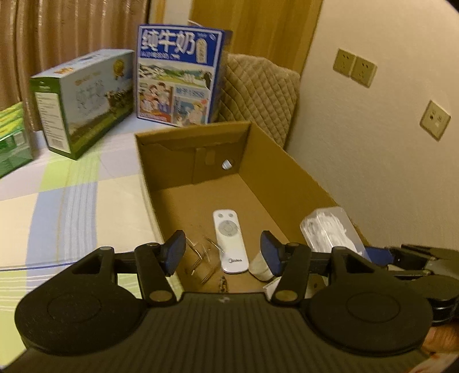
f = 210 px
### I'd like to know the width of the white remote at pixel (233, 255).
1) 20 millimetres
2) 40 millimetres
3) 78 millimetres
2

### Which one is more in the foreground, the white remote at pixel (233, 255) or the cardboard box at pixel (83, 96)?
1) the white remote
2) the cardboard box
1

